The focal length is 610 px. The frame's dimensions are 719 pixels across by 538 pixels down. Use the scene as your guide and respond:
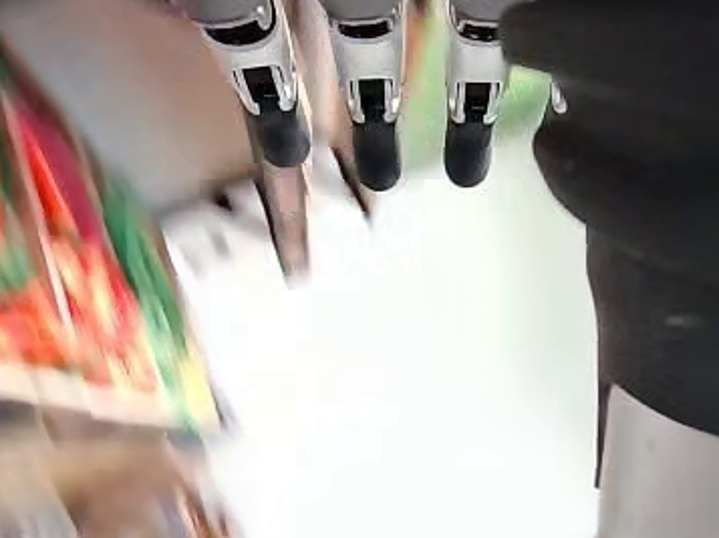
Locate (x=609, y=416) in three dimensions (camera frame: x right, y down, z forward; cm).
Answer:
(3.3, 2.0, 7.7)

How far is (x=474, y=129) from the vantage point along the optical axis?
17.8 centimetres

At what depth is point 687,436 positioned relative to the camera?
6.8 centimetres

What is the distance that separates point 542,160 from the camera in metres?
0.074

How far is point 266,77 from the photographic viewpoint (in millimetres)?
159

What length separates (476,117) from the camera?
0.570 ft

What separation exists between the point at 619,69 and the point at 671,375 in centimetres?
3.5

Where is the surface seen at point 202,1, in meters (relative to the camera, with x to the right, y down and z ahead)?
(-0.024, -0.043, 0.107)

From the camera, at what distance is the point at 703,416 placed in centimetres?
6.6

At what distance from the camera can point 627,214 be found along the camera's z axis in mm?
63

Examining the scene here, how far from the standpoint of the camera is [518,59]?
0.070 m

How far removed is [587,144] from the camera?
66 mm

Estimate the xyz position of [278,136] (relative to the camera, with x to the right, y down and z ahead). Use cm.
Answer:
(-2.2, -3.6, 17.9)
